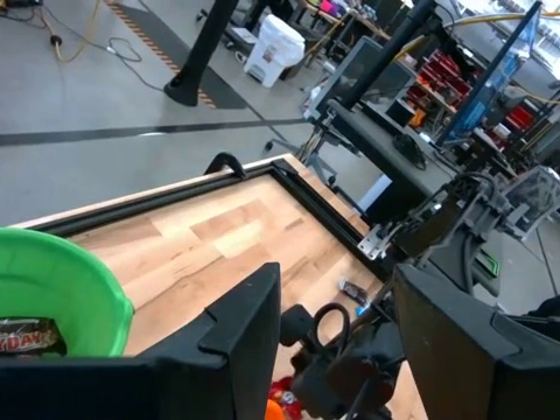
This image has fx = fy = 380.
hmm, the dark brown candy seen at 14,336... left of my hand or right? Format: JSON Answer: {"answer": "left"}
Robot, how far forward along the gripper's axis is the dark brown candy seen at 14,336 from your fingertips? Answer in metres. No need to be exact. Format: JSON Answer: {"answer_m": 0.18}
